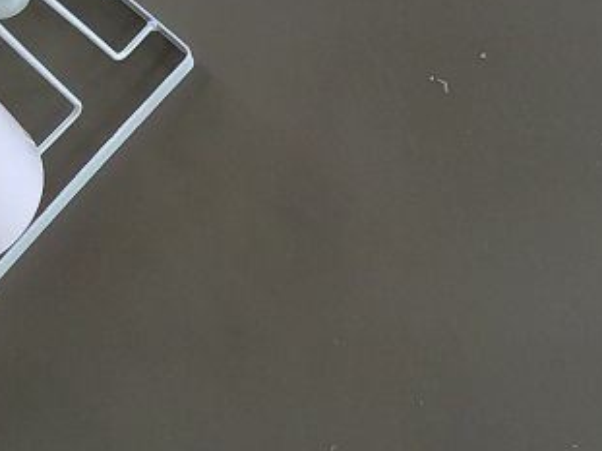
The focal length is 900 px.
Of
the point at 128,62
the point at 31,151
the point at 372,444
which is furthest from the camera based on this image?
the point at 128,62

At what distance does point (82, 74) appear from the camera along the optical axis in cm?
45.6

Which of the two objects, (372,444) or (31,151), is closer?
(31,151)

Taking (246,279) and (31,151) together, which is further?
(246,279)

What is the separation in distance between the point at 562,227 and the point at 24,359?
0.27 metres

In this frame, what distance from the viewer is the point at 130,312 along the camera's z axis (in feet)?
1.44

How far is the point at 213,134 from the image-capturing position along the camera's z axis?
451 millimetres

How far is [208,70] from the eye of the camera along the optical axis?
456 mm

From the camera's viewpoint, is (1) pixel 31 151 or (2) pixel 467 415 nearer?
(1) pixel 31 151

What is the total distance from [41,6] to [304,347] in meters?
0.22

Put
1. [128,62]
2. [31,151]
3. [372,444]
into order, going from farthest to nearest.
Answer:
[128,62], [372,444], [31,151]

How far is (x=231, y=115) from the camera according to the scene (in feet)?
1.48

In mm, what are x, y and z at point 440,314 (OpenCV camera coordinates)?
(67, 43, 437)

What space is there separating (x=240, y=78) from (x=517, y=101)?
141 millimetres

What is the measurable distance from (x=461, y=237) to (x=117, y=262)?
0.553 ft

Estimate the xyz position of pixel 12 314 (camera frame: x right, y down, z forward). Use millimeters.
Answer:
(-138, 42, 439)

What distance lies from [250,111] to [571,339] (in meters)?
0.19

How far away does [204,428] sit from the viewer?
430mm

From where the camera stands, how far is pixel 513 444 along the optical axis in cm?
42.8

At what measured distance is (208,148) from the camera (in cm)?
45.0

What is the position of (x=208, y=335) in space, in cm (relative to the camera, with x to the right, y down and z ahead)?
(-4.4, 5.3, 43.6)

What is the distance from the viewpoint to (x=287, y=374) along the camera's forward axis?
433 millimetres

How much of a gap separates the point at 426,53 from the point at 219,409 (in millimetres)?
204
